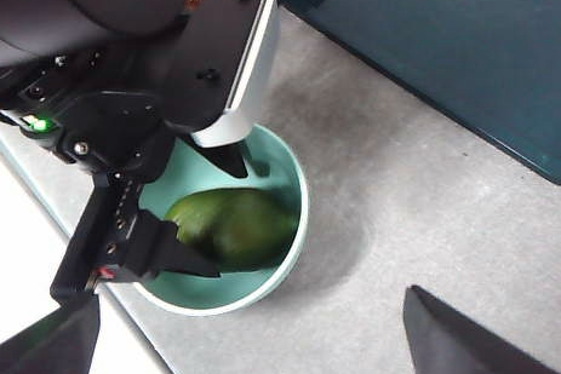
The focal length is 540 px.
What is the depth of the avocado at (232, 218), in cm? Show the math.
Actual size ≈ 4.9 cm
Edges: (232, 188), (232, 270)
Size in the image = 270 - 188 = 82 px
Distance = focal length × actual size / size in the image = 540 × 4.9 / 82 = 32.3 cm
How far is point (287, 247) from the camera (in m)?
0.33
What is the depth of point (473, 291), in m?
0.31
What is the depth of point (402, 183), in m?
0.35
